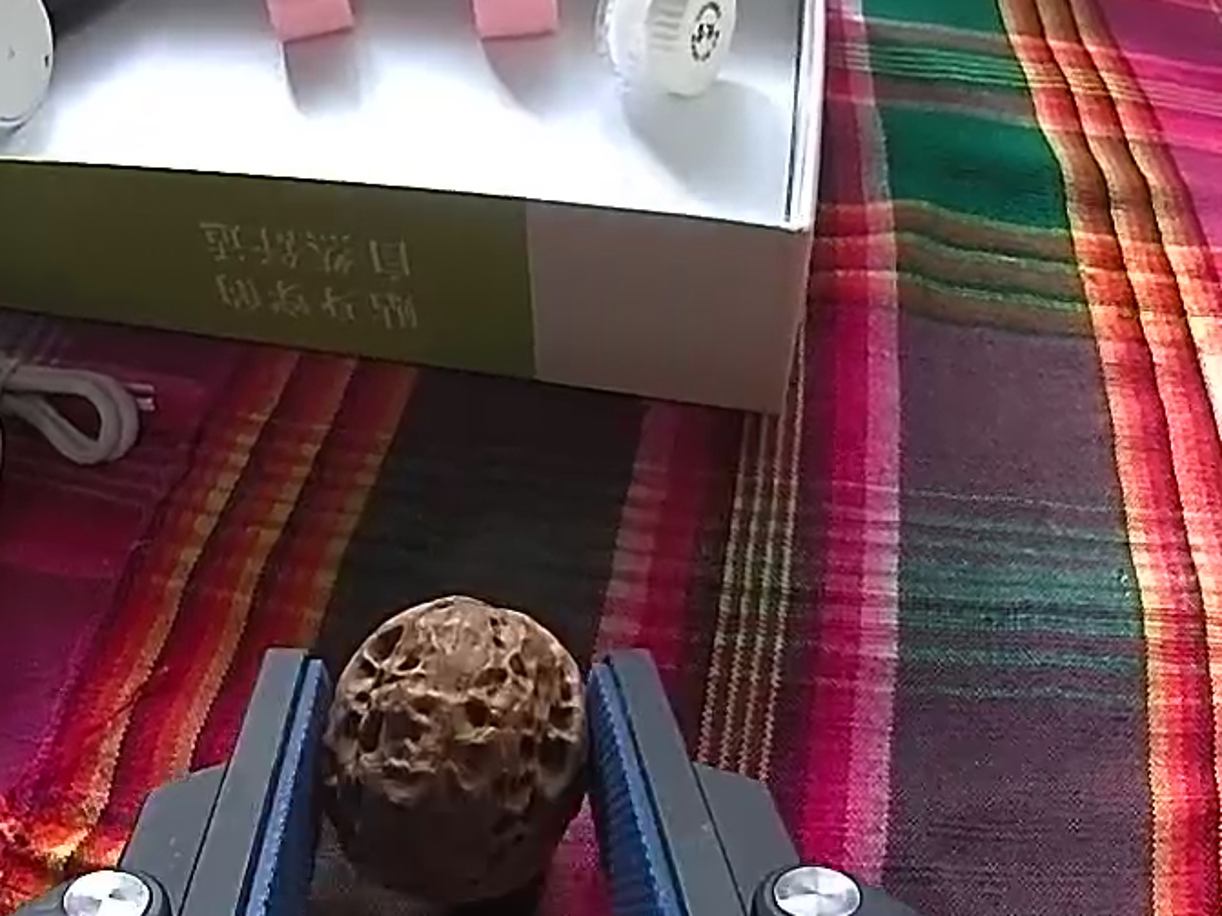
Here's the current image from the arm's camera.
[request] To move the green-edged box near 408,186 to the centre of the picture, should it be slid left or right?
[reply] right
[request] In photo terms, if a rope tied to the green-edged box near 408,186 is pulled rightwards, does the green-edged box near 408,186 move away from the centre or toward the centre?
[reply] toward the centre
